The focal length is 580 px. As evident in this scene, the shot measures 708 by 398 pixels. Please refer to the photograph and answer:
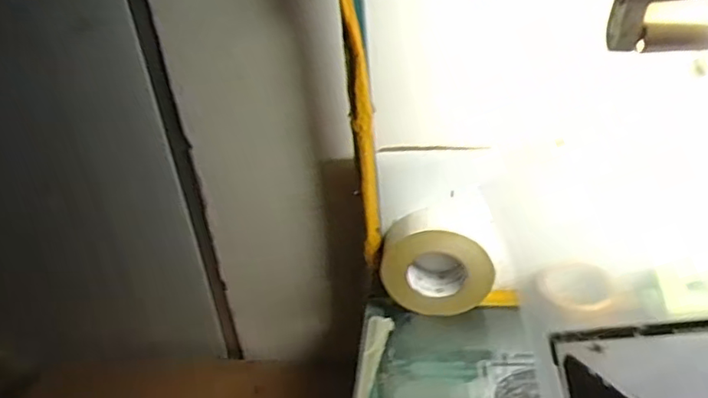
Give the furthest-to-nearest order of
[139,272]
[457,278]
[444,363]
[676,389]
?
[139,272]
[444,363]
[457,278]
[676,389]

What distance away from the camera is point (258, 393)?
113.5 centimetres

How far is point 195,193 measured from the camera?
896 mm

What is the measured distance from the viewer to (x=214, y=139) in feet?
2.717

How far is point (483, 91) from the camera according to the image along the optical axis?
910 mm

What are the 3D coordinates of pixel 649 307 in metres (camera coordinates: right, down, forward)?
(0.399, 0.146, 0.787)

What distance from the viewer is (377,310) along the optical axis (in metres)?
0.840

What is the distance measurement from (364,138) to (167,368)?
61.4cm

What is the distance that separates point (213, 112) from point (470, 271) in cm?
40.6

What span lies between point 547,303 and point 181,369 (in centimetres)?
67.4

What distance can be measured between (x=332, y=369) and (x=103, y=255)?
506 mm

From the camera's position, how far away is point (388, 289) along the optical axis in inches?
31.05

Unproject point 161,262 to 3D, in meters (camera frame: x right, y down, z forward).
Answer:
(-0.349, 0.116, 1.056)

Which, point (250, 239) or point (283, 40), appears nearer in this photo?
point (283, 40)

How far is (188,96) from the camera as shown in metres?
0.793

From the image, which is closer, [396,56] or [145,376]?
[396,56]

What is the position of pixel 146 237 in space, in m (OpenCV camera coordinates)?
(-0.370, 0.069, 1.039)

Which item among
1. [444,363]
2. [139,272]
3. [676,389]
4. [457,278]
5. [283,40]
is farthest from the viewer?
[139,272]

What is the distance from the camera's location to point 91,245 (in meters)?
0.956

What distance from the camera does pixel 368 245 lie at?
79.2cm

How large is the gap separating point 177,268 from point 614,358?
78.9cm

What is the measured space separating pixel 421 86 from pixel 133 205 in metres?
0.539
